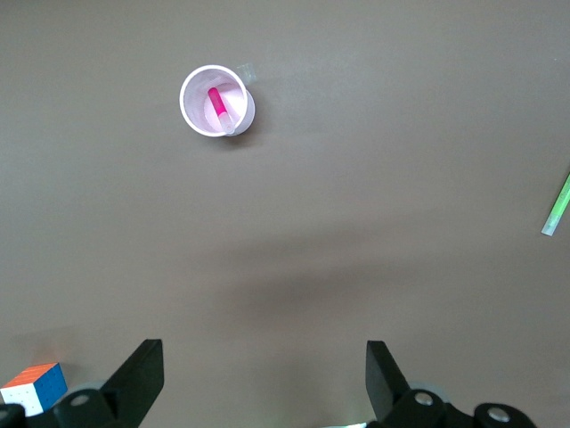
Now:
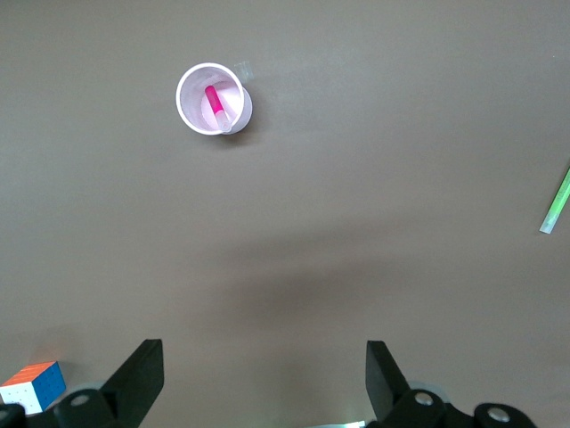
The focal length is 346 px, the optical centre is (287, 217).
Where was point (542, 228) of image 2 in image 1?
[544, 230]
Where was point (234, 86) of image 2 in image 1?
[237, 88]
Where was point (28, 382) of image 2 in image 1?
[30, 384]
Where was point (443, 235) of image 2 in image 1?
[445, 237]
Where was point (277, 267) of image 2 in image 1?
[279, 269]
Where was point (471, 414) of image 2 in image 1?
on the gripper
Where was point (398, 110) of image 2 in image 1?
[400, 112]
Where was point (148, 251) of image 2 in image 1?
[150, 252]
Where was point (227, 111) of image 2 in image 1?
[230, 113]
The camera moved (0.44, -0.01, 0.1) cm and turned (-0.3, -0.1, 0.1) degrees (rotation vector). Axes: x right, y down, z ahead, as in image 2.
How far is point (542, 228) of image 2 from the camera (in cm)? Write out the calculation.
Match in image 1: (544, 230)
Lens distortion: small
Without the rotation = (544, 230) rotated by (0.3, 0.1, -0.1) degrees = (545, 228)
Disparity in x = 545 - 542 = 3 px, too small to triangulate
Depth ≈ 55.4 cm
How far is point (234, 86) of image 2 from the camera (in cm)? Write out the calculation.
Match in image 1: (237, 88)
Lens distortion: small
Without the rotation = (237, 88) rotated by (0.3, 0.1, -0.1) degrees = (237, 86)
Disparity in x = 237 - 234 = 3 px, too small to triangulate
Depth ≈ 52.5 cm
